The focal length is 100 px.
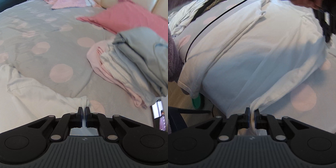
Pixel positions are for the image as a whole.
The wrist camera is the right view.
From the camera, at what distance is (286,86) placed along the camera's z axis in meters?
0.145

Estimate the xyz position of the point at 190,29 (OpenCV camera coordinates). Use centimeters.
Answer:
(-28.6, -25.6, 32.5)

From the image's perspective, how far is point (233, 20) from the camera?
28.2 centimetres

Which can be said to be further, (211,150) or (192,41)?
(192,41)

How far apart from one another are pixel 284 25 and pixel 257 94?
0.262 metres

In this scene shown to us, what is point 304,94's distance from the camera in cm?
20.4

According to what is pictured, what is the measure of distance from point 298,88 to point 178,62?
39.8cm

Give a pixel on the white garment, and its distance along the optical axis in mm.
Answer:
[254, 54], 241 mm

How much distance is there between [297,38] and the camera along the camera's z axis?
0.250 meters

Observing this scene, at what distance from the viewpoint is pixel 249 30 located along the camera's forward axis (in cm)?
27.1

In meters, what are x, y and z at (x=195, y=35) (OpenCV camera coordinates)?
(-0.218, -0.188, 0.290)

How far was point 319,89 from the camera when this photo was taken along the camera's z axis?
20.5 centimetres

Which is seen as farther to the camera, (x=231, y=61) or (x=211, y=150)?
(x=231, y=61)

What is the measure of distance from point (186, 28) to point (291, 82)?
509 mm

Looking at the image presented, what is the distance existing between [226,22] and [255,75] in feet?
0.744

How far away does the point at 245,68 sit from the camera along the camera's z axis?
0.759ft

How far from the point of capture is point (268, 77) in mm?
217

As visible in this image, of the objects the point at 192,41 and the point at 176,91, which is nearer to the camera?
the point at 192,41
